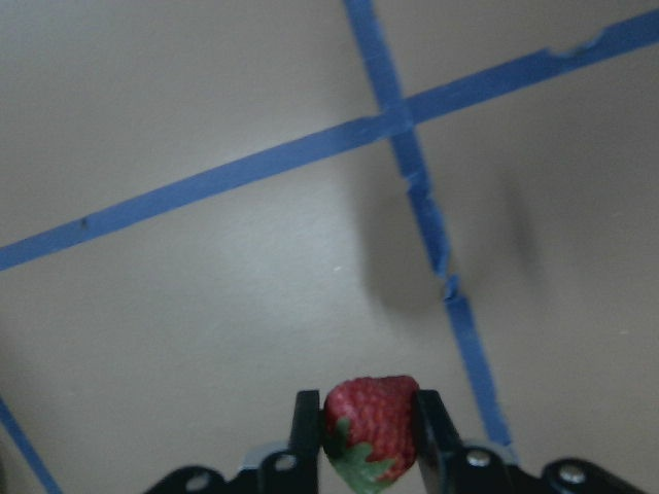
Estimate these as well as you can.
Looking through the camera, the point at column 32, row 274 is about 215 millimeters away.
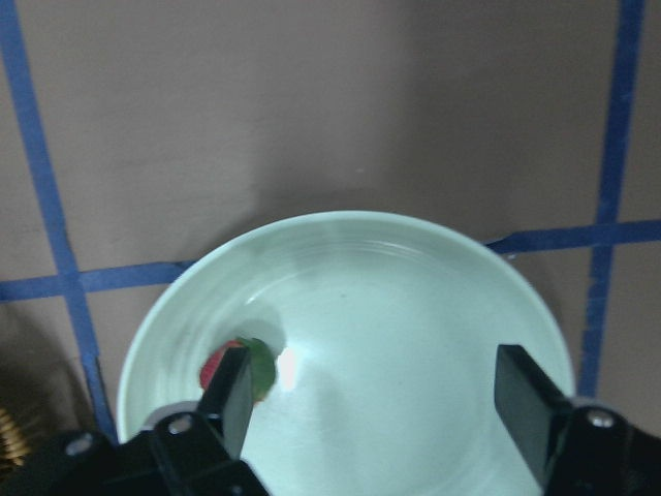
Looking through the camera, the point at column 1, row 98 is about 192 millimeters away.
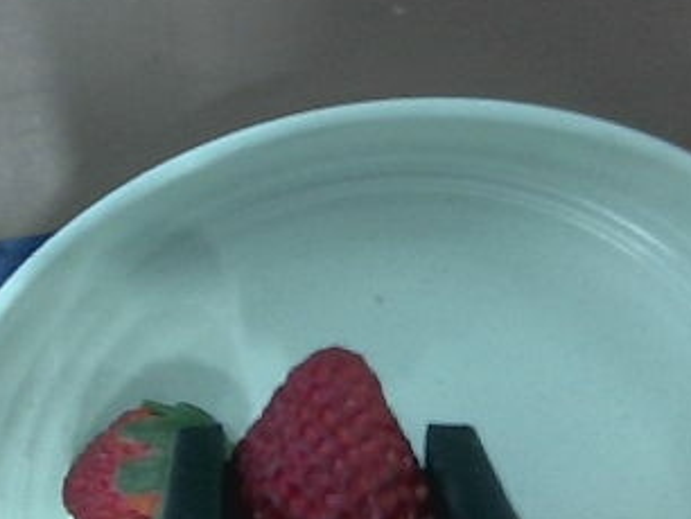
Looking through the camera, the point at column 321, row 389 is about 152 millimeters away.
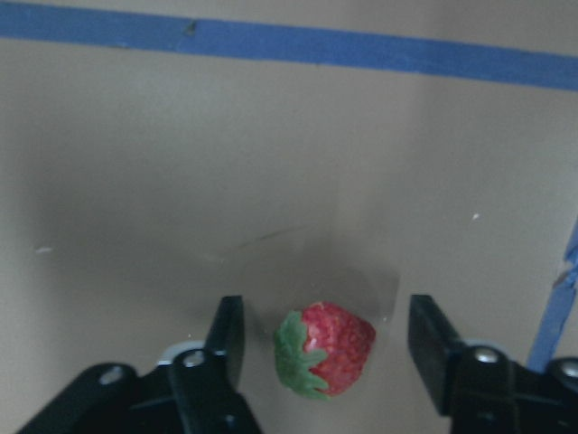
Looking through the camera, the point at column 33, row 259 is about 148 millimeters away.
